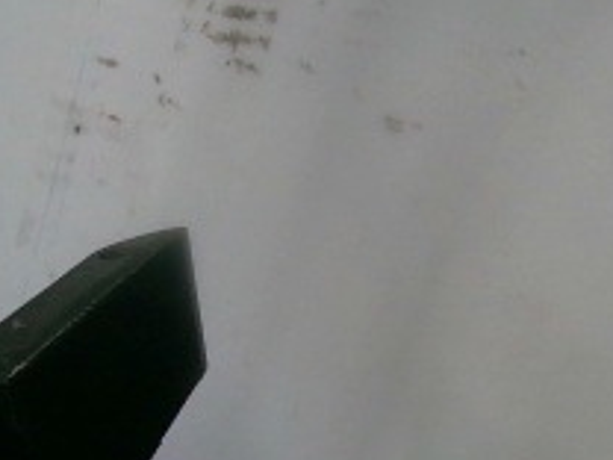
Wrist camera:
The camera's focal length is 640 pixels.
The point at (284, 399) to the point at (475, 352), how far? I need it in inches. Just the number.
3.4
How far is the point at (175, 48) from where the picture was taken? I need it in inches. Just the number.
11.3
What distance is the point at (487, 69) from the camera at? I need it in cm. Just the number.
25.6
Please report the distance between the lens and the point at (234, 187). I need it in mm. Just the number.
284
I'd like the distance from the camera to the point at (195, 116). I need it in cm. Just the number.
28.6
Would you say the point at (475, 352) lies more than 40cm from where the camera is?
No.
